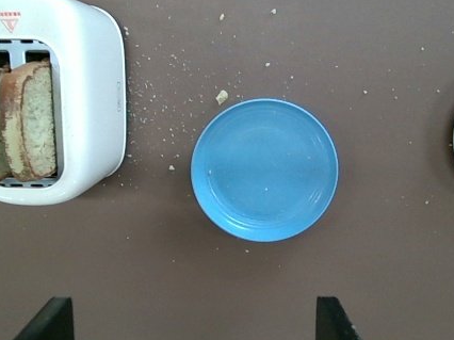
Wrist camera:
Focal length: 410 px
If the camera panned left, would the white toaster's distance from the centre of the view grow? Format: JSON -> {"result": "no"}
Suppose the white toaster gets flicked horizontally so it crosses the whole picture before leaving. Does it go left or right? Format: JSON -> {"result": "right"}
